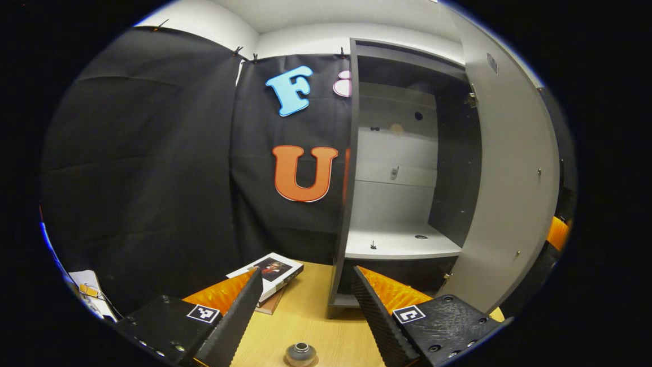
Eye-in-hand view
Q1. Find the depth of the tall dark-framed cabinet near column 349, row 173. Round it. Say it as you would aloud.
A1. thirty-four centimetres

Q2. Please tell me the depth of the surface at column 342, row 326 as seen from the camera. Round it. Say it as you would aloud.
A2. forty centimetres

Q3. distance from camera to the pale grey shelf near column 399, row 247? Round it. Say it as you would aloud.
A3. forty-one centimetres

Q4. What's the depth to the pictured cover near column 270, row 272? Round it. Say it as you would aloud.
A4. fifty-four centimetres

Q5. What distance is there between the tall dark-framed cabinet near column 349, row 173 and the pale grey shelf near column 399, row 247? Round it. Say it as you would aloud.
A5. twenty-six centimetres

